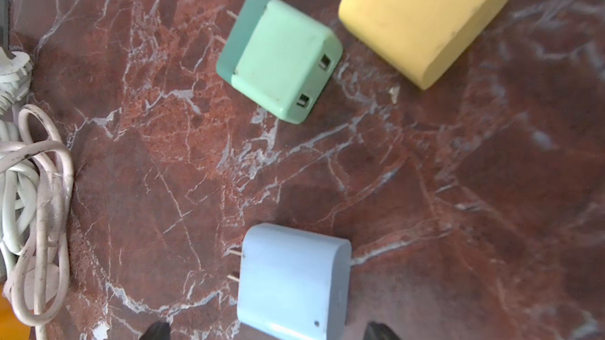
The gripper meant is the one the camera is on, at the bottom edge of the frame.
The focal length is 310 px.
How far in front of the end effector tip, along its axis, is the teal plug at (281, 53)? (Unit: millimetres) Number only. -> 75
